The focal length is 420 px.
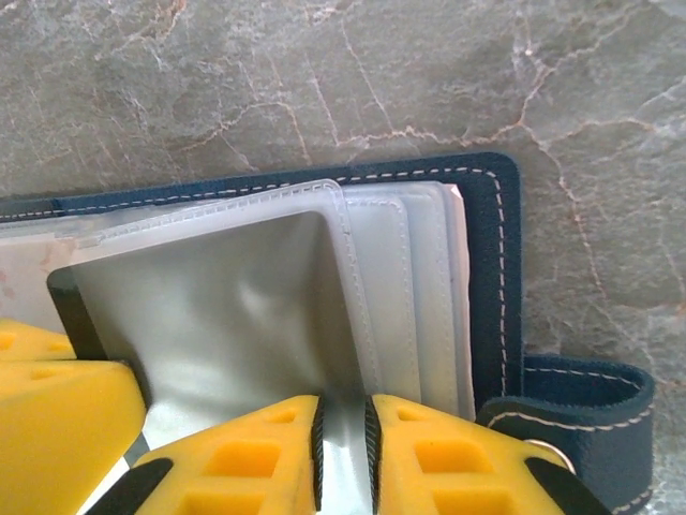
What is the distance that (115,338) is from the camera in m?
0.103

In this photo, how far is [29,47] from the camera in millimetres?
100

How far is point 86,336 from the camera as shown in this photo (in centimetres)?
10.5

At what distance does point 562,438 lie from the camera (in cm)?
6.7

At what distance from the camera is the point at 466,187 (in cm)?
7.4

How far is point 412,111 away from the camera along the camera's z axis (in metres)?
0.077

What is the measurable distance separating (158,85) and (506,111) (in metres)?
0.073

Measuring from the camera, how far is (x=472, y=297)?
3.01 inches

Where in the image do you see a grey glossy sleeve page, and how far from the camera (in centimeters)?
(214, 323), 9.4 centimeters

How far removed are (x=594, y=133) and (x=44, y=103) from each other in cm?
12.3

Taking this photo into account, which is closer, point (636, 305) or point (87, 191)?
point (636, 305)

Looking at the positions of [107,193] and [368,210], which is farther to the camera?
[107,193]

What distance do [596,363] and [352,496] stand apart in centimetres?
6.2

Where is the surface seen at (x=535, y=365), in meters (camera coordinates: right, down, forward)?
(0.036, 0.021, 0.080)

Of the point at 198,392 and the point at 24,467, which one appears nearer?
the point at 24,467

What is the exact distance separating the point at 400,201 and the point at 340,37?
32 millimetres

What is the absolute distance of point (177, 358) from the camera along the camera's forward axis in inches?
3.92

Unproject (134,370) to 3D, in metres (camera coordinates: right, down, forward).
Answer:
(-0.053, 0.029, 0.104)
